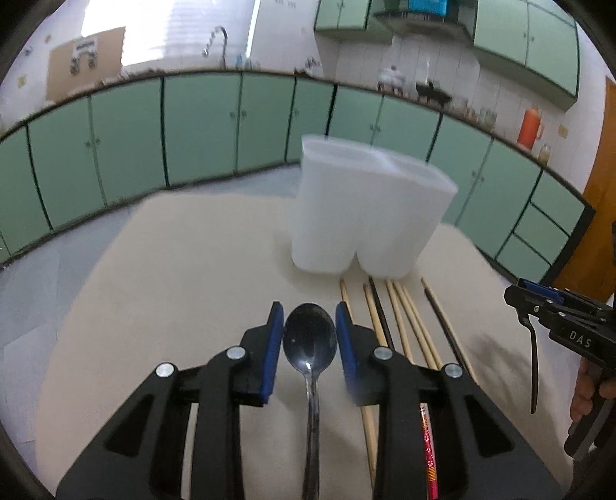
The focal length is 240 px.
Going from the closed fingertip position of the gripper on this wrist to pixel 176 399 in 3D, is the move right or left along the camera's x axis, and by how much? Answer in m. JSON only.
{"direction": "left", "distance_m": 0.042}

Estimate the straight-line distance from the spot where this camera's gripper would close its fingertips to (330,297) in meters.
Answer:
0.096

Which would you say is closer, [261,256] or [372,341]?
[372,341]

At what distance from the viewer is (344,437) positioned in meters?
0.124

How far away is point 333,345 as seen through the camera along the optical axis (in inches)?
4.27

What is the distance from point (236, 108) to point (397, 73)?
1.282 meters

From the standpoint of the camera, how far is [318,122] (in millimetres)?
1754

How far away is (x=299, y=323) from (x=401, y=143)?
167.9cm

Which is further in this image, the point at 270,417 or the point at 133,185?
the point at 133,185

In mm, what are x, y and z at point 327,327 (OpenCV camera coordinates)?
(9, 38, 114)

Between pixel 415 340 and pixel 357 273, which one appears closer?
pixel 415 340

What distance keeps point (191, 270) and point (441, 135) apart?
156.9 centimetres

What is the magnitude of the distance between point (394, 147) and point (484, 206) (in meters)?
0.749

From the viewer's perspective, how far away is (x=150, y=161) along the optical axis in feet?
3.487

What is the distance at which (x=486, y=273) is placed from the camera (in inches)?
11.79

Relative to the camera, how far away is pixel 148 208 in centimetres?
28.5

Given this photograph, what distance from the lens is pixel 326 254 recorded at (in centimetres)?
22.2

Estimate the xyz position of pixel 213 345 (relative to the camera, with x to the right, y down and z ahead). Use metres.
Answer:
(-0.075, 0.072, 0.164)

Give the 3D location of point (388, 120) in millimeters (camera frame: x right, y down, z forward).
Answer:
(562, -940, 1434)

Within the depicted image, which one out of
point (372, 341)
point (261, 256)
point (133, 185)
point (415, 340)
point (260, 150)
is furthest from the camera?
point (260, 150)

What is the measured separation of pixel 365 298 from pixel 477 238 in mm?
1479

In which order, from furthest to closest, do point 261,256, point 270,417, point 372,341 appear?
1. point 261,256
2. point 270,417
3. point 372,341

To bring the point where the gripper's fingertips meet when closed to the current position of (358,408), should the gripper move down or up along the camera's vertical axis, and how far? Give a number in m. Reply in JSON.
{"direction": "down", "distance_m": 0.079}

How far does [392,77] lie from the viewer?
1405 millimetres

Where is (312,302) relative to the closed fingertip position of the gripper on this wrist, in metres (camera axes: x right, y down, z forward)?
(0.003, 0.011, 0.085)

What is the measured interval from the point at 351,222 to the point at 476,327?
0.193 metres

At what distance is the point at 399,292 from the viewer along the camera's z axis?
0.239m
